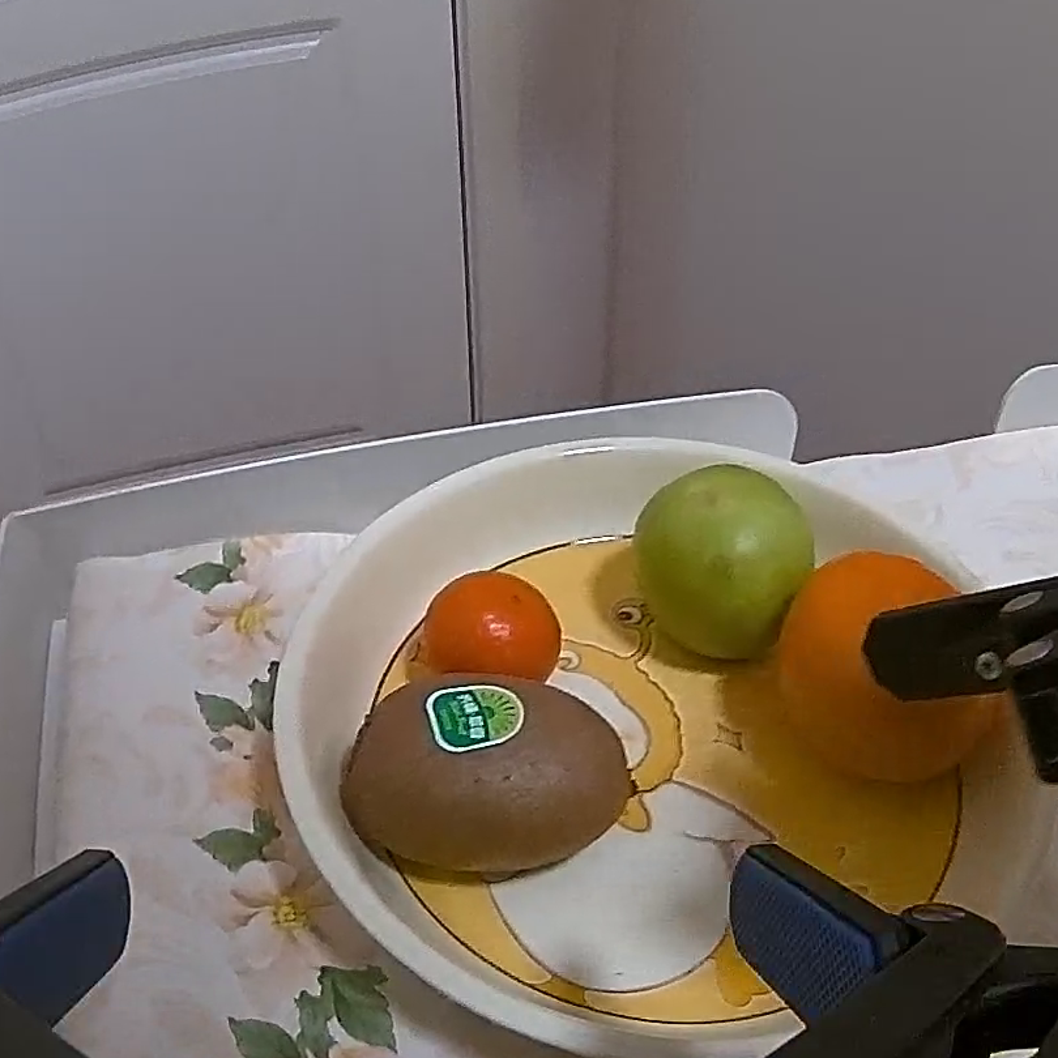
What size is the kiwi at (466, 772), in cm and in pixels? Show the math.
Actual size ≈ 6.5 cm
Opposite edges: (348, 759), (632, 792)
Size in pixels = √((632 - 348)² + (792 - 759)²) = 286 px
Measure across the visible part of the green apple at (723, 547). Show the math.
Actual size ≈ 5.1 cm
Opposite edges: (674, 638), (763, 474)
Size in pixels = √((763 - 674)² + (638 - 474)²) = 187 px
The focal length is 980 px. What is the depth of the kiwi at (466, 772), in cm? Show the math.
Depth = focal length · actual size / size in pixels = 980 · 6.5 / 286 = 22.3 cm
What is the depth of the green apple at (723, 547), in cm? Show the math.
Depth = focal length · actual size / size in pixels = 980 · 5.1 / 187 = 26.7 cm
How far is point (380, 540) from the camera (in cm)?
27.3
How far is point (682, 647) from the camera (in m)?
0.274
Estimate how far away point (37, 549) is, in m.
0.289
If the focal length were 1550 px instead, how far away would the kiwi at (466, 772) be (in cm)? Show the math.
Depth = focal length · actual size / size in pixels = 1550 · 6.5 / 286 = 35.2 cm
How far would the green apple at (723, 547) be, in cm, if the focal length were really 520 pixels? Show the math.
Depth = focal length · actual size / size in pixels = 520 · 5.1 / 187 = 14.2 cm
